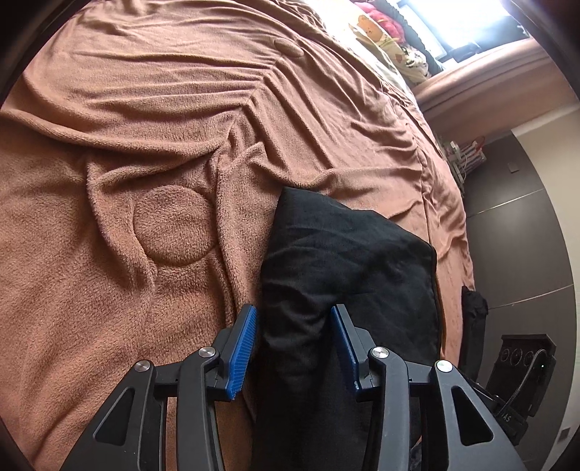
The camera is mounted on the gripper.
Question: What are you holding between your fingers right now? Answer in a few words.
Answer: Nothing, the fingers are open

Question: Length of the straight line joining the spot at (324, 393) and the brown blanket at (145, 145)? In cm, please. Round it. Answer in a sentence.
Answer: I get 17 cm.

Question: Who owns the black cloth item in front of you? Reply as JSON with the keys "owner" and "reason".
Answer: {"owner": null, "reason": "The photo can't show who owns it."}

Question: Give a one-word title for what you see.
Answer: Fabrics

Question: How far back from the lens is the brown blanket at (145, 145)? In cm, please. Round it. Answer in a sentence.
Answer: It's about 10 cm away.

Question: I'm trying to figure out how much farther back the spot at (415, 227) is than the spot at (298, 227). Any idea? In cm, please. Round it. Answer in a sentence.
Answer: The spot at (415, 227) is 19 cm farther back.

